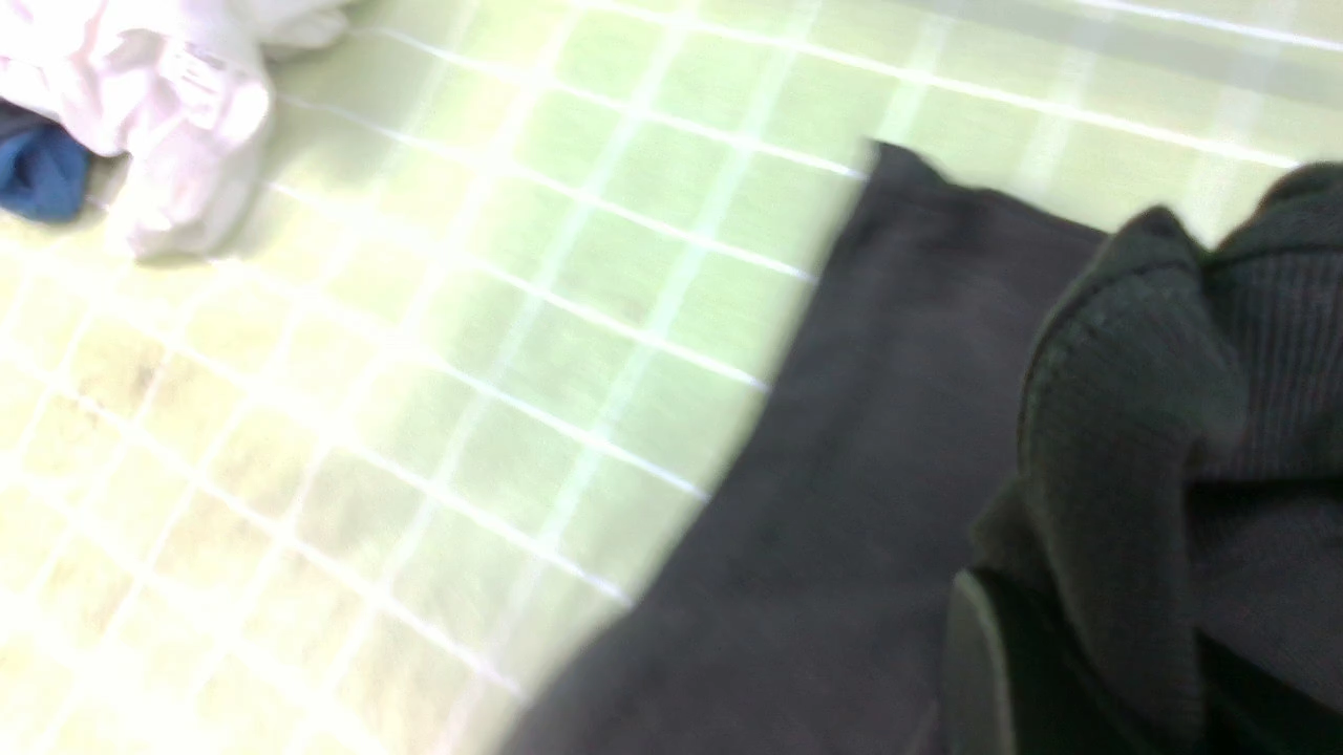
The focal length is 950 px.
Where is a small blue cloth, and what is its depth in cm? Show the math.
Pixel: (43, 173)
Opposite edges: (46, 119), (46, 222)
Apparent size = 222 - 119 = 103 px
Real size ≈ 4.8 cm
Distance from the camera = focal length * real size / apparent size = 950 * 4.8 / 103 = 44.3 cm
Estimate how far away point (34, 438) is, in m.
0.418
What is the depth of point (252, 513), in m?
0.365
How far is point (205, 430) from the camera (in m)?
0.386
